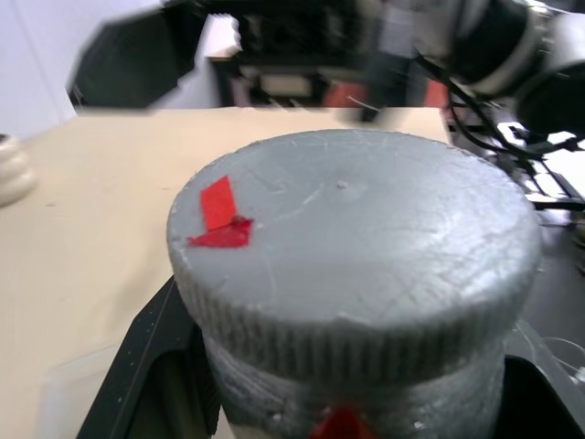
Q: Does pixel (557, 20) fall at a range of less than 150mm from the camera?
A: no
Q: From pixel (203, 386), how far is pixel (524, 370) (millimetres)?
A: 57mm
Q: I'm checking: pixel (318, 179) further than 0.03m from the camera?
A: yes
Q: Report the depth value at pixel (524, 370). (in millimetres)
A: 61mm
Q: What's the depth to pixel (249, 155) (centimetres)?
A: 6.8cm
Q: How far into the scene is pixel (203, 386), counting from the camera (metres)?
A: 0.066m
